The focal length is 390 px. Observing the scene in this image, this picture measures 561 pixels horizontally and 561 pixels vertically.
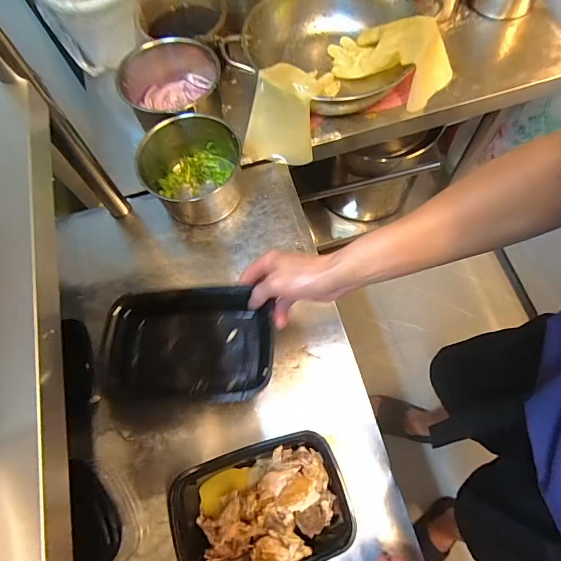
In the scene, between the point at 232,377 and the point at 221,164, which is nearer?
the point at 232,377

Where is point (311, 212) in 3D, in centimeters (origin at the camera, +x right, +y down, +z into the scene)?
(10.6, -23.5, 136.1)

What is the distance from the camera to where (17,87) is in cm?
43.6

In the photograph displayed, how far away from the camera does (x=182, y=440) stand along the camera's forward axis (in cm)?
57.8

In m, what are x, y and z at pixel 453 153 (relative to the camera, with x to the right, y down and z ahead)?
(0.539, -0.393, 1.220)

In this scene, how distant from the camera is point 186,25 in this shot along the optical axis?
2.664 ft

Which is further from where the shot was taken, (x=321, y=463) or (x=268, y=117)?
(x=268, y=117)

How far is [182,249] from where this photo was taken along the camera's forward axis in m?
0.679

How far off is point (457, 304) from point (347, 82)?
0.910m

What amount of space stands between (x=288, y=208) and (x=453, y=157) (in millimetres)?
786

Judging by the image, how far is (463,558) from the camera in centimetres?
109.1

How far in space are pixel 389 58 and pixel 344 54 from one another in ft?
0.425

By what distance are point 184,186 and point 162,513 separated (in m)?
0.528

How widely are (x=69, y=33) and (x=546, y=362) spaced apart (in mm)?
920

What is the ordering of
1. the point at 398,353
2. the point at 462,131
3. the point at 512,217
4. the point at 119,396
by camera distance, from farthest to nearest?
the point at 398,353, the point at 462,131, the point at 119,396, the point at 512,217

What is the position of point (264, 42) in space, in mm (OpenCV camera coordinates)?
(-33, -484, 799)

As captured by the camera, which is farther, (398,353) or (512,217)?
(398,353)

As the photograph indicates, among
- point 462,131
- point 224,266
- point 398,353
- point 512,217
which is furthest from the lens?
point 398,353

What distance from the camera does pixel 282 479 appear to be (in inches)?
19.54

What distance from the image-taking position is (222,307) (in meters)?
0.517

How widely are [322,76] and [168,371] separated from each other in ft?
2.110

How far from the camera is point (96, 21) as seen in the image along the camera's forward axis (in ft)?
2.368

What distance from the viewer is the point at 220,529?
462mm
